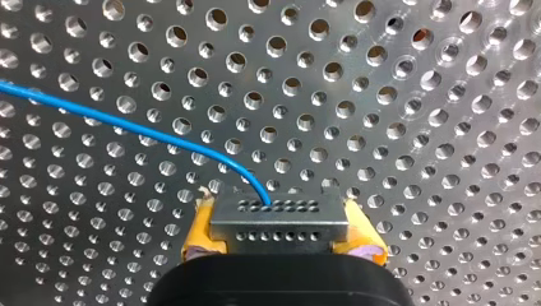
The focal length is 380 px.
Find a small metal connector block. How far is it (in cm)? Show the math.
Pixel: (294, 226)
Edge pixels: (210, 224), (347, 221)
Apparent span = sqrt((347 - 210)^2 + (224 - 221)^2) = 137 px
True span: about 3.9 cm
Distance from the camera = focal length * true span / apparent span = 380 * 3.9 / 137 = 10.8 cm
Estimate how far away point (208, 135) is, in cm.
20.1
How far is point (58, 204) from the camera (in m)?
0.228
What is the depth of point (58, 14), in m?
0.169
